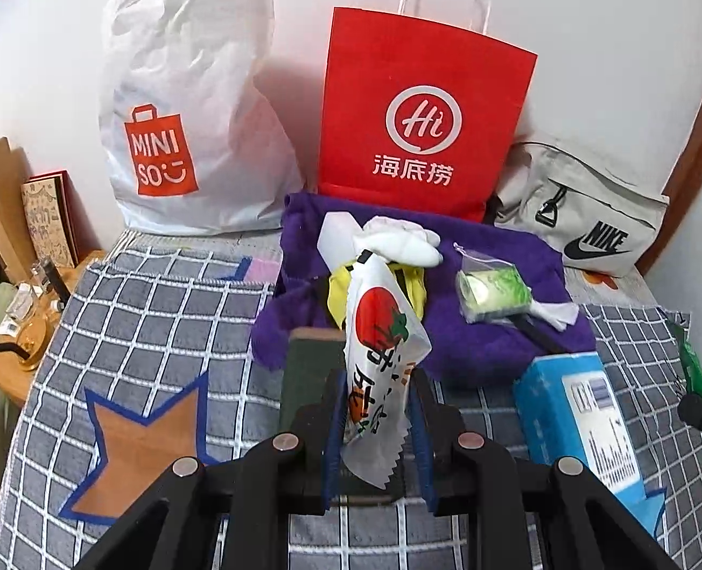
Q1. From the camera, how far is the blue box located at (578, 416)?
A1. Estimated at 8.1 inches.

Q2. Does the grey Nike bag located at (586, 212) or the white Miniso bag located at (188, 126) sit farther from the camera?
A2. I'd go with the grey Nike bag.

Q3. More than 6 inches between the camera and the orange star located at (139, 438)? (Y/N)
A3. Y

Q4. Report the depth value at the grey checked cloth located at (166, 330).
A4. About 11.3 inches.

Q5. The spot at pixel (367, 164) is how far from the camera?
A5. 14.9 inches or so.

